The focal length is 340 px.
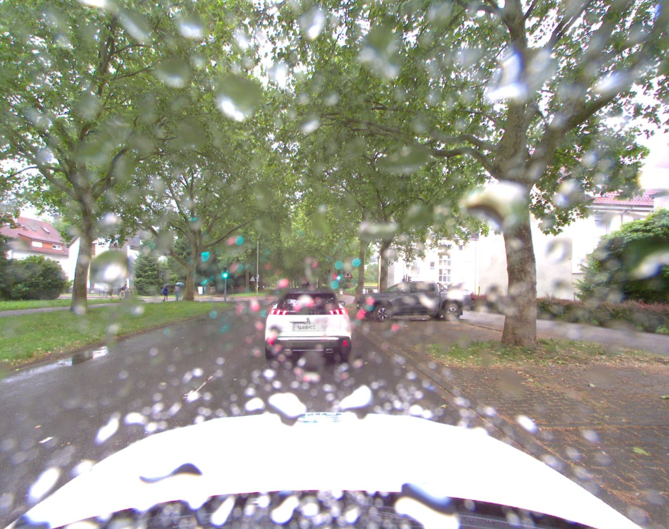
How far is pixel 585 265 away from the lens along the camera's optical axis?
23.1 meters

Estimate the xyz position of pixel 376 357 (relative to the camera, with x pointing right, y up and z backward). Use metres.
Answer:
(0.75, -1.75, -6.38)

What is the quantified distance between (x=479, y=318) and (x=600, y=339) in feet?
20.6

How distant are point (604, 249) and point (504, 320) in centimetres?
1118

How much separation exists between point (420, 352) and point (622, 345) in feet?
15.4

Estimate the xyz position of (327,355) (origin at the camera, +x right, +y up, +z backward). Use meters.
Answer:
(-0.17, -1.70, -6.30)

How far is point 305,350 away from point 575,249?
23.3 meters

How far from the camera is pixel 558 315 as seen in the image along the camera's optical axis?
618 inches

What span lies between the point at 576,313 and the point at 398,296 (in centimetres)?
711

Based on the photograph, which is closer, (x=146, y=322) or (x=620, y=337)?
(x=620, y=337)

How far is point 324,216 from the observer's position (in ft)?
102

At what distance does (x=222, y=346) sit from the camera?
27.0 feet

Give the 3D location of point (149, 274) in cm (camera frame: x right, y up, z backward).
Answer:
(-2685, -145, -4662)

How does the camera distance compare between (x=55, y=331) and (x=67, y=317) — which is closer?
(x=55, y=331)

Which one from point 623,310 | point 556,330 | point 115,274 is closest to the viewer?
point 556,330

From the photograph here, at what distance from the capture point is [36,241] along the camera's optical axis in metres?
52.6

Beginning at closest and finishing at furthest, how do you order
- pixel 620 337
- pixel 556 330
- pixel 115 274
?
pixel 620 337
pixel 556 330
pixel 115 274

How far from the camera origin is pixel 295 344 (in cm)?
625

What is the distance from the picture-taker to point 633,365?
639cm

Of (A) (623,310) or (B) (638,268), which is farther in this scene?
(B) (638,268)

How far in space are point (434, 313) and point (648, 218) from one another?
877 cm

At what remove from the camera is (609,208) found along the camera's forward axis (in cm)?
2367

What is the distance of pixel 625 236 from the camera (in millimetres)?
14304
